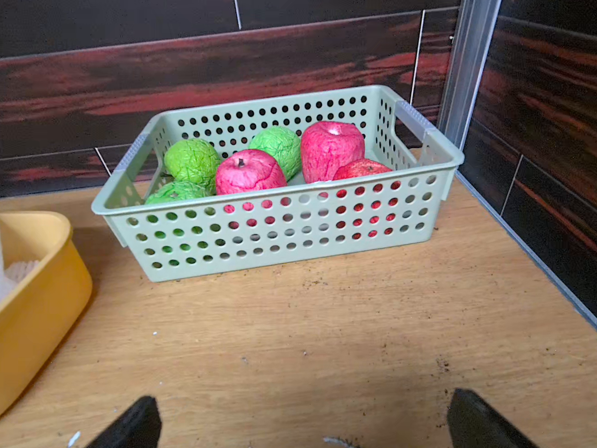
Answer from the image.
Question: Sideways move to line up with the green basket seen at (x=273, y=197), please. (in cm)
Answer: left by 2.3cm

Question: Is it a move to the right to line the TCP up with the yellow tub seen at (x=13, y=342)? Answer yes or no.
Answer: no

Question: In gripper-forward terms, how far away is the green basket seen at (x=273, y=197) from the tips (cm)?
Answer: about 16.6cm

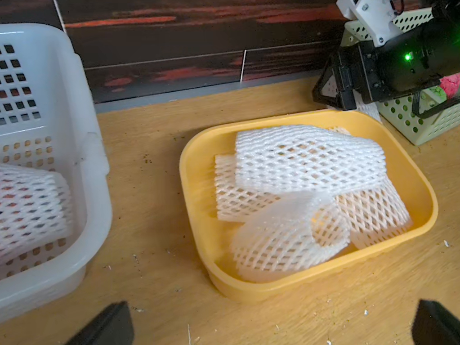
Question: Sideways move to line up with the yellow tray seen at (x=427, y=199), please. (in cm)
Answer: right by 16.3cm

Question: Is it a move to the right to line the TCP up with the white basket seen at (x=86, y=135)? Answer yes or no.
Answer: no

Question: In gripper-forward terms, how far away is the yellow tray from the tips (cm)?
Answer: about 19.0cm

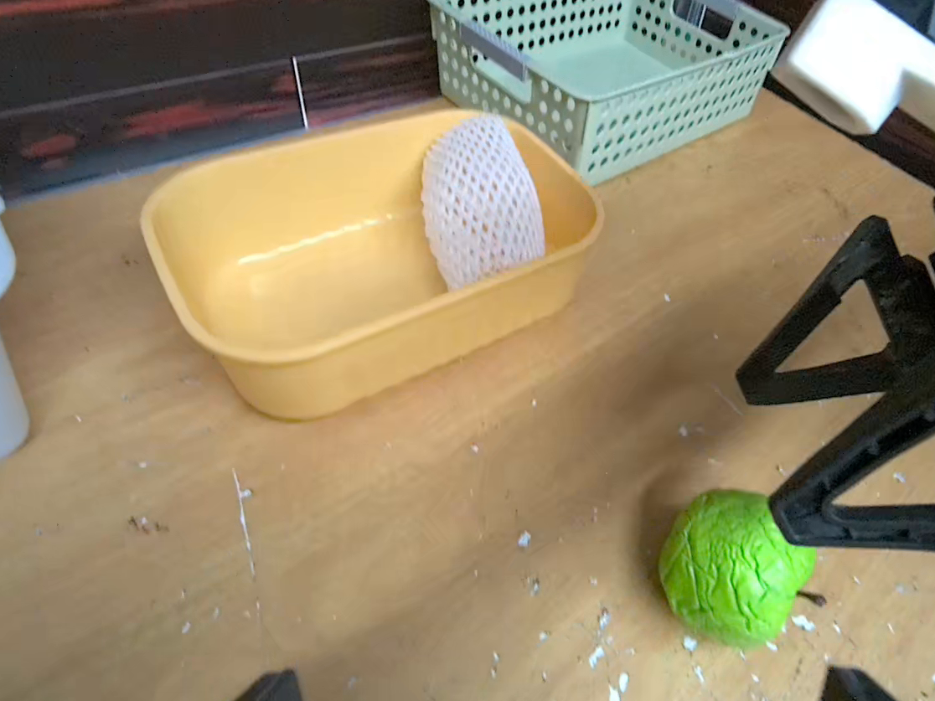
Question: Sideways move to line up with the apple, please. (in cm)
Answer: right by 7.4cm

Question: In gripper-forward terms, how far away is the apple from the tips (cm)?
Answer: about 10.6cm

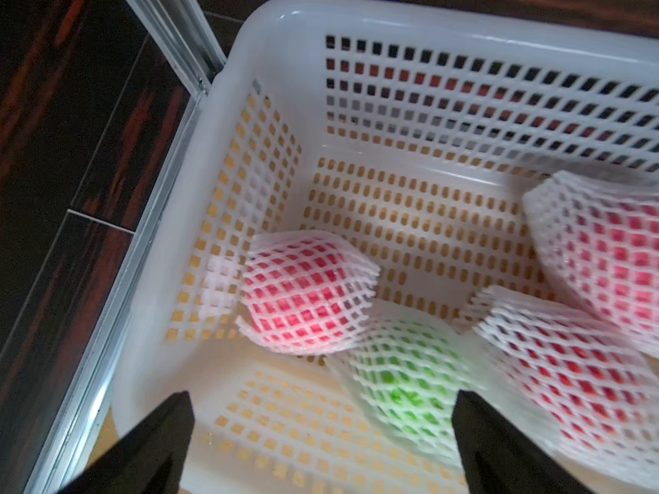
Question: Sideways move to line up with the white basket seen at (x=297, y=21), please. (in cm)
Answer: left by 1.2cm

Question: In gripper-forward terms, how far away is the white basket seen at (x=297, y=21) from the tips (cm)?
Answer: about 14.8cm

